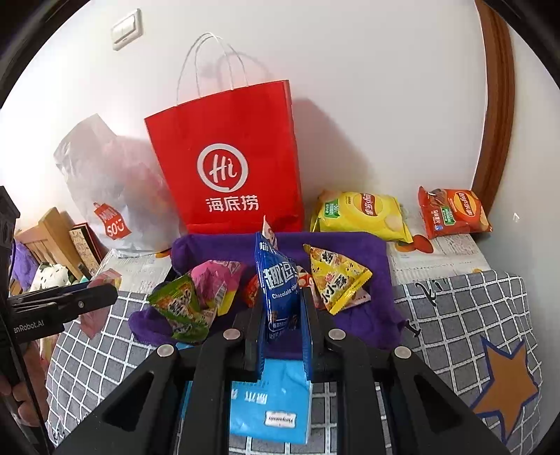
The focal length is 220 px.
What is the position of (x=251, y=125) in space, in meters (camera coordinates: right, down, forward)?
(-0.043, -0.151, 0.260)

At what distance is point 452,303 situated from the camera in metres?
0.24

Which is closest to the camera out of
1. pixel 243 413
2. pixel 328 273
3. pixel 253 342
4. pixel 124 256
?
pixel 253 342

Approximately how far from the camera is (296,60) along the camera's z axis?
28.0 centimetres

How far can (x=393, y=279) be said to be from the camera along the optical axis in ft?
0.98

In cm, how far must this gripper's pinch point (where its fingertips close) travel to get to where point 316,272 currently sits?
12.1

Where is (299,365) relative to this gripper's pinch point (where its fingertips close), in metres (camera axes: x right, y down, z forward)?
(0.014, 0.083, 0.049)

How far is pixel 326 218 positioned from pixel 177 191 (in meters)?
0.27

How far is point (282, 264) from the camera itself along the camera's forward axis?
0.347 feet

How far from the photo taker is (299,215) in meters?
0.36

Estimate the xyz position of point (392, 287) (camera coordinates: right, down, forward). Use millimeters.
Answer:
(158, 73, 282)

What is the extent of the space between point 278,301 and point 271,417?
13.2cm

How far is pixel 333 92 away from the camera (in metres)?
0.32

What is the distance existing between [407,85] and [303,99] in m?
0.21

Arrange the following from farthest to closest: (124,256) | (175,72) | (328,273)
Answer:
(124,256), (175,72), (328,273)

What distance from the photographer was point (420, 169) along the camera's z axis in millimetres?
389

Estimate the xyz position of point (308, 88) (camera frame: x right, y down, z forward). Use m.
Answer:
(0.044, -0.266, 0.316)

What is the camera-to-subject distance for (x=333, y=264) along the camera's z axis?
9.55 inches

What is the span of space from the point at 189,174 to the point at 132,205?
0.429ft

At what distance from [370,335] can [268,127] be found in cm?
29.2

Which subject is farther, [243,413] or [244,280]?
[244,280]

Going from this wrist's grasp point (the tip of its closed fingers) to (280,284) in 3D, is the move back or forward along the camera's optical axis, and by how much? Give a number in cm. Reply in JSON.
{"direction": "back", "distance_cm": 2.8}

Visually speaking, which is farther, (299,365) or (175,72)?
(175,72)

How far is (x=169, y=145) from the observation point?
28.2 cm

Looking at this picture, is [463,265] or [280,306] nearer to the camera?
[280,306]

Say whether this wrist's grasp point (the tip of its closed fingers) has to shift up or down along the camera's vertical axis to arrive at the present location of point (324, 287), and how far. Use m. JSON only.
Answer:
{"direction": "down", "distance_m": 0.021}

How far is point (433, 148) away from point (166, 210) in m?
0.57
